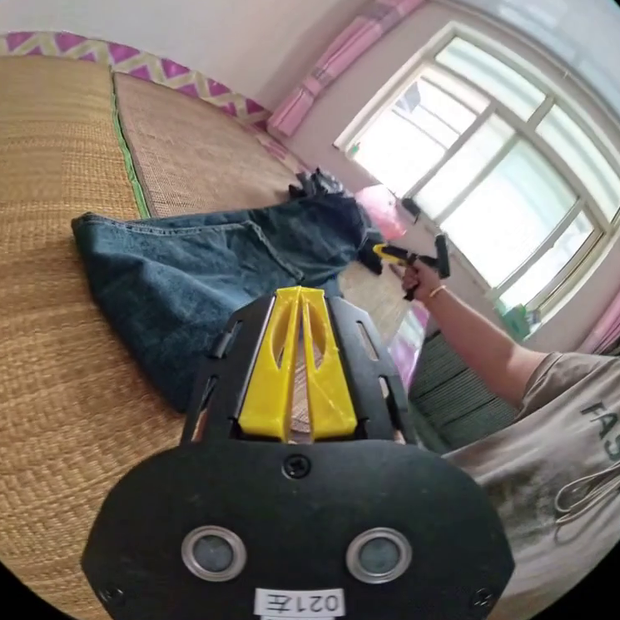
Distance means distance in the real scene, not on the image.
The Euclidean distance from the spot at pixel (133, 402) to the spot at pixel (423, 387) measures 1816 mm.
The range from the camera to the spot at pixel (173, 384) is 192 mm.
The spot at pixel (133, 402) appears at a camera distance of 162 mm.
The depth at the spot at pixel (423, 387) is 1598 mm.
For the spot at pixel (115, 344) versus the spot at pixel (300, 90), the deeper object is the spot at pixel (300, 90).
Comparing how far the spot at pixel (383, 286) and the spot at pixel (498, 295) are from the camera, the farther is the spot at pixel (498, 295).
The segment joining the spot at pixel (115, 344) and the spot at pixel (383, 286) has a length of 808 mm.
